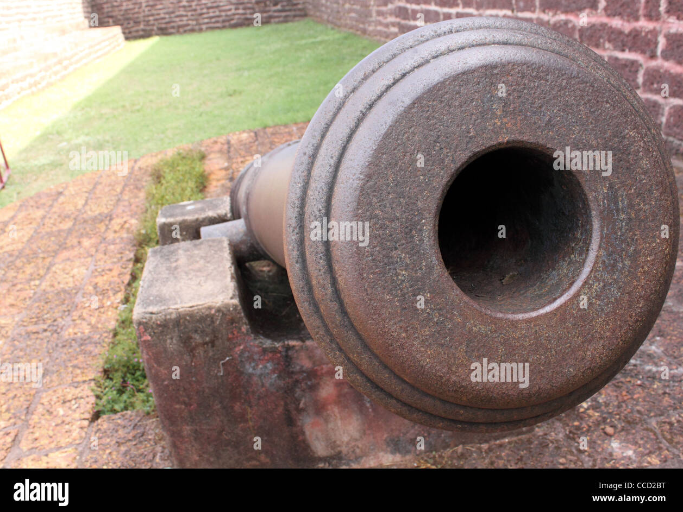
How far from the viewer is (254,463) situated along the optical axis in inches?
90.9

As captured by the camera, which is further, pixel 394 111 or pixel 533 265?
pixel 533 265

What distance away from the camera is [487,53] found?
4.29ft

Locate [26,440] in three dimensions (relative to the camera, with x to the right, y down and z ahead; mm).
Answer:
(-1359, 798, 2658)

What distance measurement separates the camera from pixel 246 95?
8.15m

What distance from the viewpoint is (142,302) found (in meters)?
2.06

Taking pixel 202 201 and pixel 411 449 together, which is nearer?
pixel 411 449

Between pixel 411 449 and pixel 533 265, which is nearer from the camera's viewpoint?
pixel 533 265

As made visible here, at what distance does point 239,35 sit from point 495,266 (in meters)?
14.4

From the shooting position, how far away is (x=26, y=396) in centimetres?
296

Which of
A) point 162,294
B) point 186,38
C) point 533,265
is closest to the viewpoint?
point 533,265

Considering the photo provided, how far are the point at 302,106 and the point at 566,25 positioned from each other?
10.6ft

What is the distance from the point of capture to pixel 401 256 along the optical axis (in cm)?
130

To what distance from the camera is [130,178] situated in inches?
227

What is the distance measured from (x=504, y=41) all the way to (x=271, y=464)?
1.70m

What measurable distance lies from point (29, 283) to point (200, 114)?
4.07 m

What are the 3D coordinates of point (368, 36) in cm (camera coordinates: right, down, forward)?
(47, -380, 1066)

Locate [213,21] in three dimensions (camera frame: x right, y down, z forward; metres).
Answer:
(-3.45, -6.31, 16.58)

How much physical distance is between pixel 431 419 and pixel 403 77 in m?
0.81

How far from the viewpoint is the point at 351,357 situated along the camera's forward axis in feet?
4.63

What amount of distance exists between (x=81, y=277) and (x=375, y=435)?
2.64 m

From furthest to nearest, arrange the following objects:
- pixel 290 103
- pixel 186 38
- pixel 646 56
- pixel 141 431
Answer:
pixel 186 38 → pixel 290 103 → pixel 646 56 → pixel 141 431

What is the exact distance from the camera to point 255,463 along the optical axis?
2.31 m
